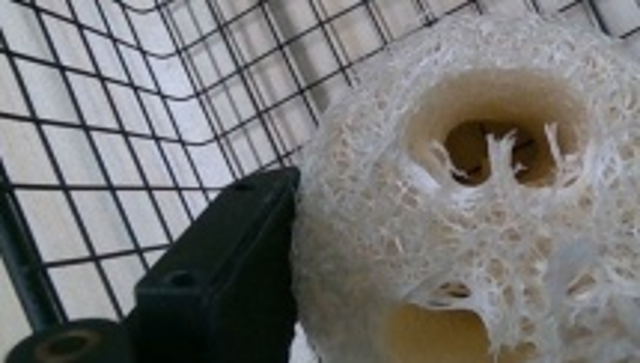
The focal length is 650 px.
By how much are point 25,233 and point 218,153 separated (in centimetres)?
8.2

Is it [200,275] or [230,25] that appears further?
[230,25]

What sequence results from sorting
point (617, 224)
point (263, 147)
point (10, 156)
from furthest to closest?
point (10, 156)
point (263, 147)
point (617, 224)

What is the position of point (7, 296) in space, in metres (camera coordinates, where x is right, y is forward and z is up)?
(-0.085, 0.198, -0.032)

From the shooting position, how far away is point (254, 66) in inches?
7.06

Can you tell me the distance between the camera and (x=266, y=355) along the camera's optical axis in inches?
3.18

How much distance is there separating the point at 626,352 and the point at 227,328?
41 millimetres

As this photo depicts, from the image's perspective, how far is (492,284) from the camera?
0.068 m

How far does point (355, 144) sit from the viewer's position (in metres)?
0.075

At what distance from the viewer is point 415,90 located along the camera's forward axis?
0.073 meters

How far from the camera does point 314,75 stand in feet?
0.573

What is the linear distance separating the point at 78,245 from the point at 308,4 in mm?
91

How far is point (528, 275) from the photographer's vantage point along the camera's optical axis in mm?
67

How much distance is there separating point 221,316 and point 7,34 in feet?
0.532

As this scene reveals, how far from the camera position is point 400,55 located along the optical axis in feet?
0.247

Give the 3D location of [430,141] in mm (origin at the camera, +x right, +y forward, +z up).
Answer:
(13, 74, 5)

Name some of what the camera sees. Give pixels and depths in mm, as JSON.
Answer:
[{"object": "loofah", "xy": [522, 245], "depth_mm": 67}]

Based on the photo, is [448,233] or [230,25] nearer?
[448,233]
